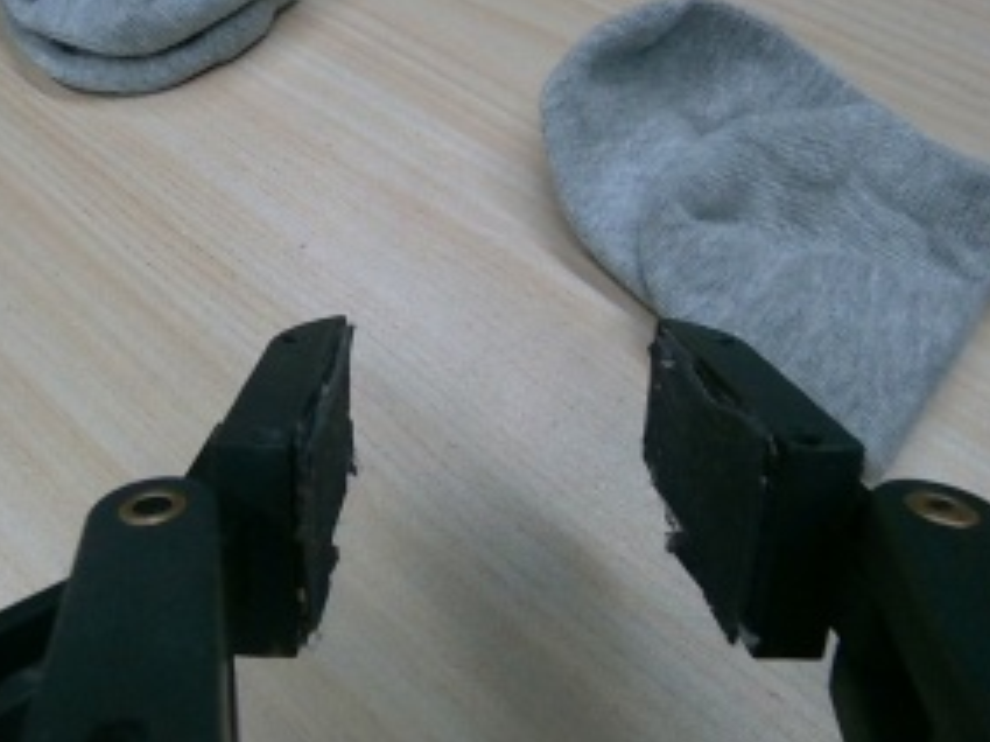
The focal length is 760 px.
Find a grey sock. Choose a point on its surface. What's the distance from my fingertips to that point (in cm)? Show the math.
Where the fingertips would meet: pixel (496, 372), depth ≈ 11.2 cm
Grey sock: pixel (788, 222), depth ≈ 14.7 cm
Forward = object depth − fingertip depth = 14.7 − 11.2 = 3.5 cm
Right of the fingertips ≈ 6.0 cm
Down from the fingertips ≈ -2.7 cm
Distance = √(forward² + right² + down²) = √(3.5² + 6.0² + (-2.7)²) = 7.5 cm
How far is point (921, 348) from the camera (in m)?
0.131
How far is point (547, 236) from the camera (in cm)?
16.1
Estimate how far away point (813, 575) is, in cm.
6.9
